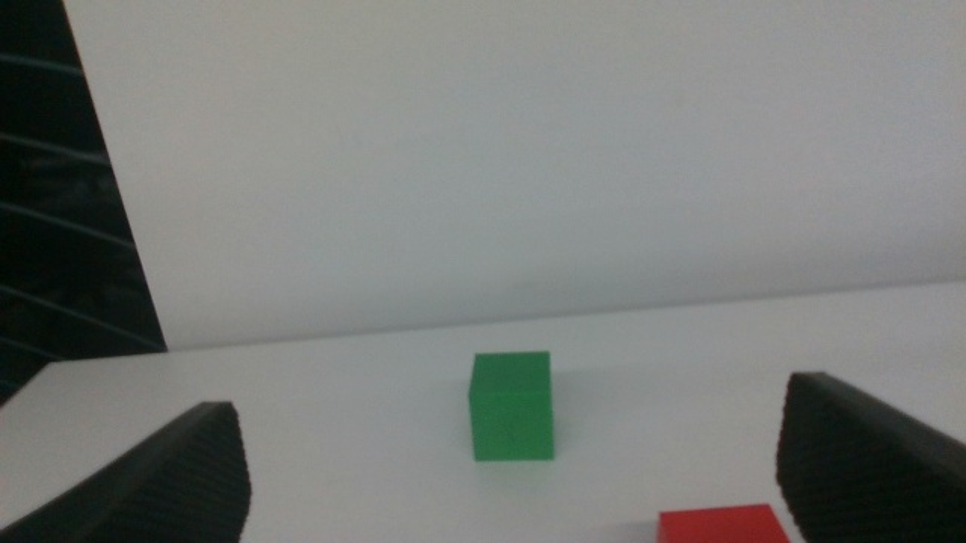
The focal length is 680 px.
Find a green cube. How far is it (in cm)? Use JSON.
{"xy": [510, 404], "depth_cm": 40.6}
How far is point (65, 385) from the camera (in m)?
0.561
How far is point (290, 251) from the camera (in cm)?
62.3
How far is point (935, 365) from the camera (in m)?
0.497
